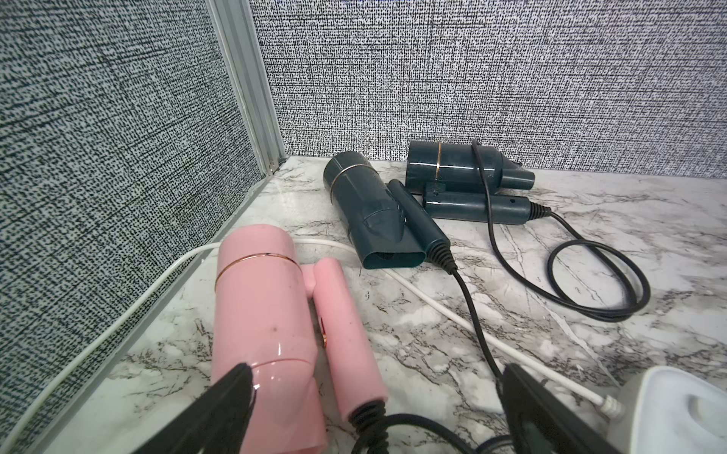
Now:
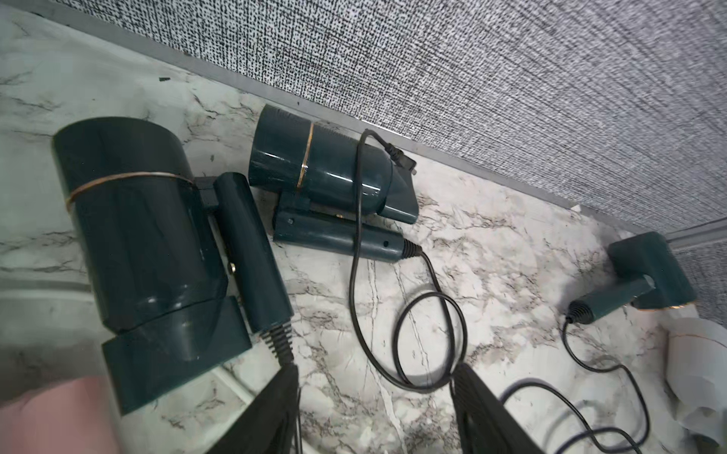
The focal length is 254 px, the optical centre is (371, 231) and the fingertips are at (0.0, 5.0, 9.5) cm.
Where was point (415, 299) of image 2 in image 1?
[560, 245]
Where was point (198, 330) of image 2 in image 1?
[396, 227]
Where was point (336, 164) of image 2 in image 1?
[460, 158]
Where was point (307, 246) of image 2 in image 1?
[449, 217]
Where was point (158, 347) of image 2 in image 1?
[377, 230]
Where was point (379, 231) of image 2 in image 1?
[504, 196]
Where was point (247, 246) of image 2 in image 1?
[411, 208]
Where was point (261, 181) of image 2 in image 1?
[412, 184]
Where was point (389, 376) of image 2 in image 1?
[559, 300]
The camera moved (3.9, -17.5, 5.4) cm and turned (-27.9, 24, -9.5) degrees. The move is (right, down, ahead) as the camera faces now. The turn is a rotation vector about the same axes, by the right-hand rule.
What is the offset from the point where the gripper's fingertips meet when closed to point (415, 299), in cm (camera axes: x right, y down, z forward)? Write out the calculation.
Match in image 1: (560, 245)
Lens distortion: small
Without the rotation = (560, 245) rotated by (27.9, -24, 9.5) degrees = (439, 143)
Parallax in y = 143 − 299 = -156 px
Pixels from centre = 143 − 231 = -88 px
Depth = (focal length × move down − pixels from centre × move ahead) ÷ parallax = (254 × (-17.5) − (-88) × 5.4) ÷ (-156) = (-4445 − (-475.2)) ÷ (-156) = -3969.8 ÷ (-156) = 25.4 cm
Right of the camera ≈ 4.5 cm
Down from the camera ≈ 6.4 cm
Offset = (right, down, depth) − fingertips = (4.5, 6.4, 25.4) − (0.0, 5.0, 9.5) = (4.5, 1.4, 15.9) cm
Between the fingers? no
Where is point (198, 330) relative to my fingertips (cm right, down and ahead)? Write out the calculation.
Match in image 1: (396, 227)
Lens distortion: small
Without the rotation = (396, 227) rotated by (27.9, -24, 9.5) degrees = (293, 81)
Parallax in y = 81 − 330 = -249 px
Pixels from centre = 81 − 231 = -150 px
Depth = (focal length × move down − pixels from centre × move ahead) ÷ parallax = (254 × (-17.5) − (-150) × 5.4) ÷ (-249) = (-4445 − (-810)) ÷ (-249) = -3635 ÷ (-249) = 14.6 cm
Right of the camera ≈ -10.0 cm
Down from the camera ≈ 5.4 cm
Offset = (right, down, depth) − fingertips = (-10.0, 5.4, 14.6) − (0.0, 5.0, 9.5) = (-10.0, 0.4, 5.1) cm
Between the fingers? no
